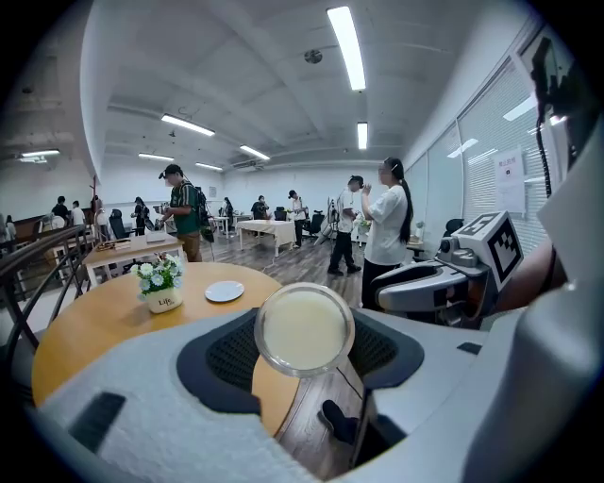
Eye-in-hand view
Seen from the camera, the cup seen at x=304, y=329 lies at a depth of 0.08 metres.
A string stretched from the cup seen at x=304, y=329 to the spot at x=196, y=285 would measure 0.67 metres.
The spot at x=382, y=133 has a depth from the camera of 3.39 metres.
The spot at x=306, y=322 has a depth from the camera of 0.08 metres.
A straight line from the spot at x=306, y=322 to the spot at x=269, y=173 would be 6.58 metres long.
